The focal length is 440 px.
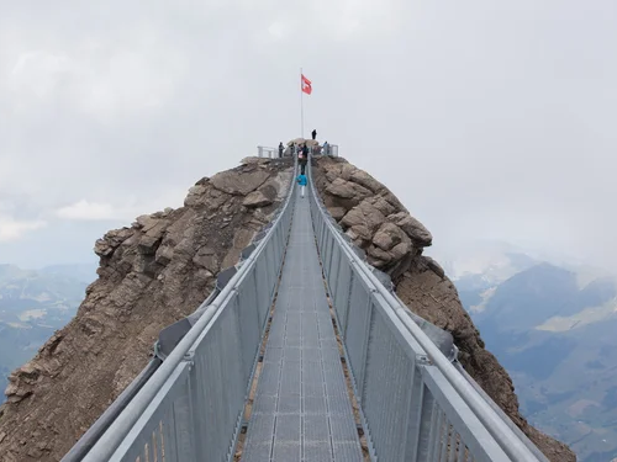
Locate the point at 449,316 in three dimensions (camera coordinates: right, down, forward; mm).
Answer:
(7134, 4302, 22199)

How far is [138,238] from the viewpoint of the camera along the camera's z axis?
2780cm

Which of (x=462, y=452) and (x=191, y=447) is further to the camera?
(x=191, y=447)

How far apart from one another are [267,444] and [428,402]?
8.74ft

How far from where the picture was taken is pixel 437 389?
2809 mm

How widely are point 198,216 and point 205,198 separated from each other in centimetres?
161

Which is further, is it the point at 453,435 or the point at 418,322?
the point at 418,322

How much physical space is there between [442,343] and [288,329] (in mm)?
5076

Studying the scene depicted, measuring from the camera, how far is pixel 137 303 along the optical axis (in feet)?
80.8

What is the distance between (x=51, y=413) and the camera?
19.8m

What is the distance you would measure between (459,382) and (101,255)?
30254 millimetres

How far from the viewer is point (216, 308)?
4280 mm

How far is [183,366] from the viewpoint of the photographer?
3.04 m

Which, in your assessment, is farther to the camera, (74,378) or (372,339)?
(74,378)

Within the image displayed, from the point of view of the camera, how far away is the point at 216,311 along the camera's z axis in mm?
4249

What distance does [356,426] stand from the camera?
17.8ft

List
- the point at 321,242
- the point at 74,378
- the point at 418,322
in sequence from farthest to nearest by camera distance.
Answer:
the point at 74,378 → the point at 321,242 → the point at 418,322

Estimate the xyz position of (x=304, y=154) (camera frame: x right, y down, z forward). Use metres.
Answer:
(-0.36, -6.24, 35.65)

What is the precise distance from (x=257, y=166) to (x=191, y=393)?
30.0 metres

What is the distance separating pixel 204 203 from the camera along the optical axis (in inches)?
1058

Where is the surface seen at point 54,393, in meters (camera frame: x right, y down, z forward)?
(-12.19, 7.83, 20.84)

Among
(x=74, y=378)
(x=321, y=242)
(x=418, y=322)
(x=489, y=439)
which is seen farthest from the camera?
(x=74, y=378)

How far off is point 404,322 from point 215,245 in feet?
71.6
